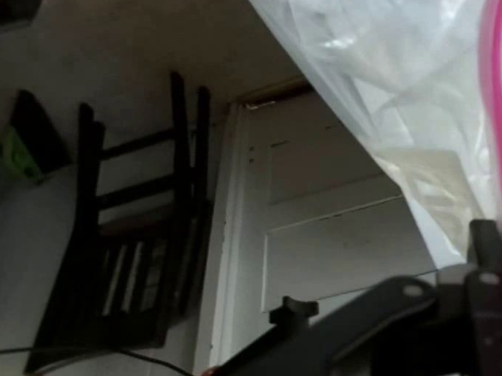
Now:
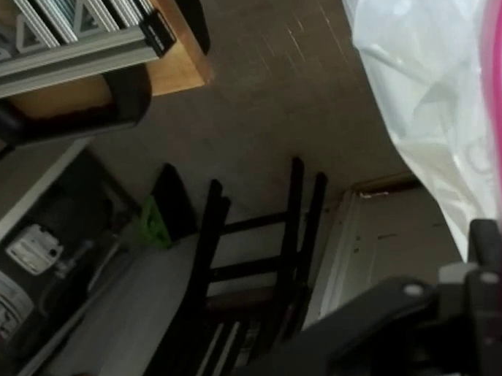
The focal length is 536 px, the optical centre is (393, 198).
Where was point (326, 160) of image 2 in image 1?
[207, 73]
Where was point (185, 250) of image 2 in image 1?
[60, 183]
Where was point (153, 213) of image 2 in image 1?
[17, 146]
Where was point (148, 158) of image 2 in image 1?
out of view
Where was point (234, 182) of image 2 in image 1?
[105, 104]
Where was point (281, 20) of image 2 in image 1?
out of view
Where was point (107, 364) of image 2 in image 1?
out of view
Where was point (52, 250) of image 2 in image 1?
out of view
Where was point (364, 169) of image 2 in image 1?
[248, 80]
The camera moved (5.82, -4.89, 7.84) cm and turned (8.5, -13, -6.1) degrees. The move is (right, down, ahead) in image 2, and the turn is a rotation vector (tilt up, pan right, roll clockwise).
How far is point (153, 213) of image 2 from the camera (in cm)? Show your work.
In image 1: (17, 146)
Lens distortion: small
Corrected for the turn = (17, 146) rotated by (-8.5, 13, 6.1) degrees = (180, 198)
Parallax in x = 180 - 153 = 27 px
Pixels from centre = 180 - 393 = -213 px
Depth = (focal length · move right - pixels from centre · move ahead) / parallax = (536 · 5.82 - (-213) · 7.84) / 27 = (3119.52 - (-1669.92)) / 27 = 4789.44 / 27 = 177.4 cm
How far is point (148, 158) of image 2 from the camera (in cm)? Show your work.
In image 1: out of view, so can't triangulate
Estimated depth ≈ 178.8 cm
